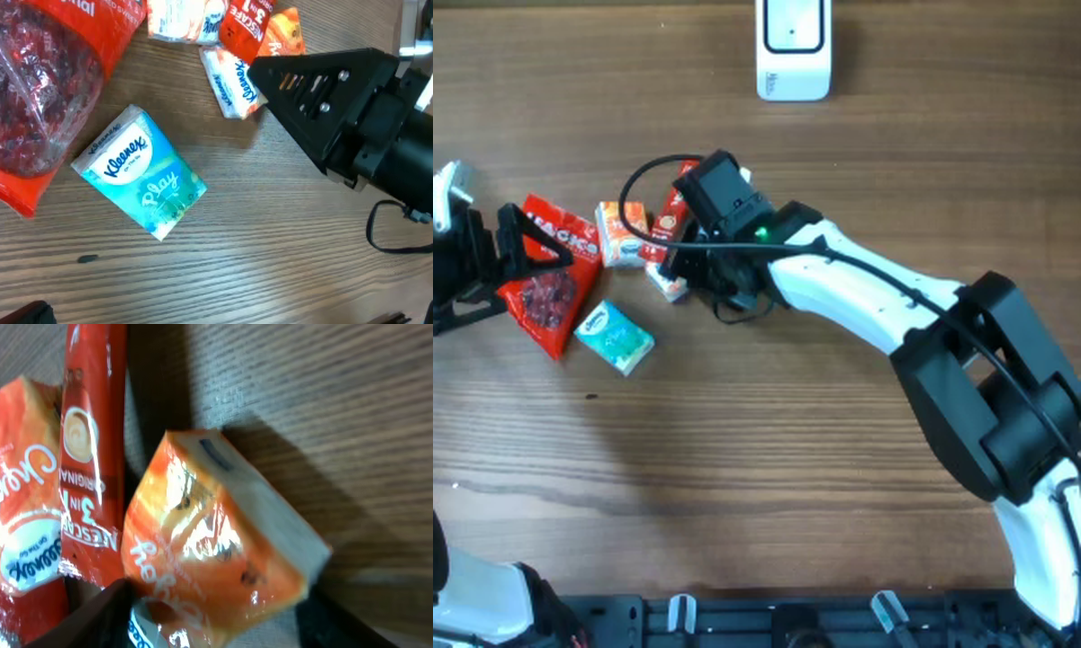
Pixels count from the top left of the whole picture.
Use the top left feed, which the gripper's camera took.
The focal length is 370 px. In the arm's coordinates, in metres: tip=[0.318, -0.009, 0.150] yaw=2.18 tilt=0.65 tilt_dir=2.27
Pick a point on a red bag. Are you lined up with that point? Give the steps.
Red bag: at (2, 88)
Going straight down, the gripper lands at: (78, 166)
Error right in the image ≈ -0.030 m
Error up in the image ≈ 0.048 m
Image right, in the arm's axes = (cos(yaw), sin(yaw)) = (cos(2.18), sin(2.18)) = (-0.572, 0.820)
Image up, in the arm's axes = (-sin(yaw), cos(yaw)) = (-0.820, -0.572)
Move = error right × image right + error up × image up = -0.030 × (-0.572, 0.820) + 0.048 × (-0.820, -0.572) = (-0.022, -0.052) m
New position = tip + move = (0.318, -0.009) + (-0.022, -0.052) = (0.296, -0.061) m
Distance to move = √((-0.022)² + (-0.052)²) = 0.056 m
Lined up (within 0.02 m)? 0.056 ≥ 0.02, so no
